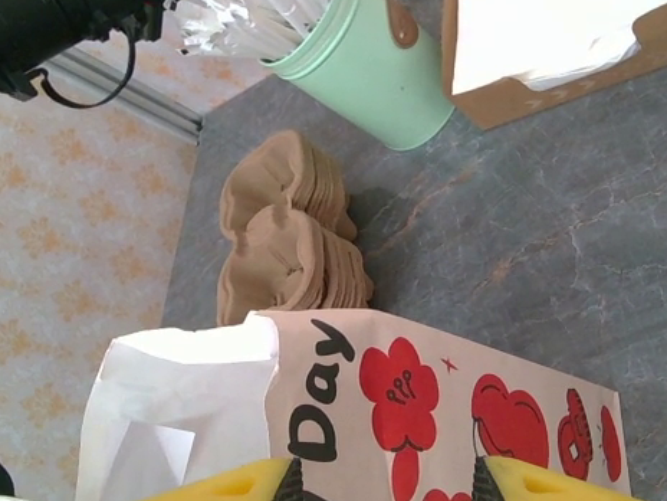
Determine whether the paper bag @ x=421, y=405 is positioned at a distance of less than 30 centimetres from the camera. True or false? True
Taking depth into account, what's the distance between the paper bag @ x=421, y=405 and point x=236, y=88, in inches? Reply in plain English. Measured in 3D, the distance from the paper bag @ x=421, y=405 to point x=236, y=88 is 30.3 inches.
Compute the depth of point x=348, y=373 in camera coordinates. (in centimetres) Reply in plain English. Looking through the camera, point x=348, y=373 is about 17.7 centimetres away.
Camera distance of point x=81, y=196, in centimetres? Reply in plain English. From the lens, point x=81, y=196 is about 85.0 centimetres away.
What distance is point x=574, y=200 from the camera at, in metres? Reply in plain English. The distance from the camera to point x=574, y=200 is 0.391 metres.
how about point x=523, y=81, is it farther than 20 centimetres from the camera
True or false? True
